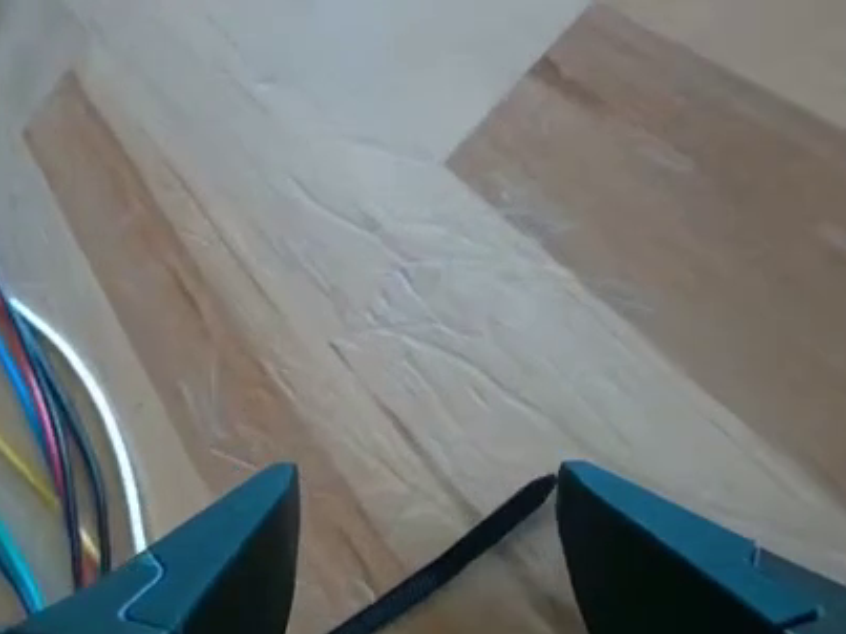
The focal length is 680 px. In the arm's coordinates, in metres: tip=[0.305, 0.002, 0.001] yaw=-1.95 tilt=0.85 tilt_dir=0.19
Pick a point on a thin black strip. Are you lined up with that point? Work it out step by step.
Thin black strip: pixel (416, 588)
Going straight down, the gripper lands at: (477, 507)
Error right in the picture ≈ -0.013 m
Error up in the picture ≈ -0.014 m
Picture right, in the arm's axes = (cos(yaw), sin(yaw)) = (cos(-1.95), sin(-1.95)) = (-0.370, -0.929)
Picture up, in the arm's axes = (-sin(yaw), cos(yaw)) = (0.929, -0.370)
Move = error right × picture right + error up × picture up = -0.013 × (-0.370, -0.929) + (-0.014) × (0.929, -0.370) = (-0.008, 0.017) m
Target = tip + move = (0.305, 0.002) + (-0.008, 0.017) = (0.297, 0.019) m
Distance to move = √((-0.008)² + 0.017²) = 0.019 m
Lined up (within 0.02 m)? 0.019 < 0.02, so yes
